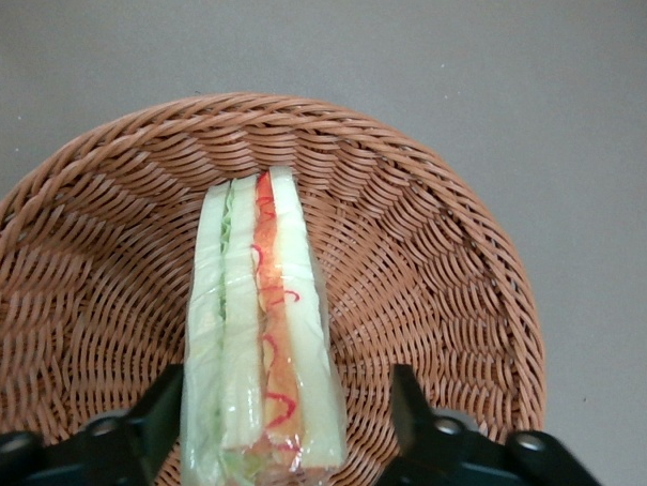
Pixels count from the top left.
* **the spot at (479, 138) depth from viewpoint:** 26.2 cm.
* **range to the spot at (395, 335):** 24.5 cm.
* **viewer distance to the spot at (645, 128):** 27.7 cm.
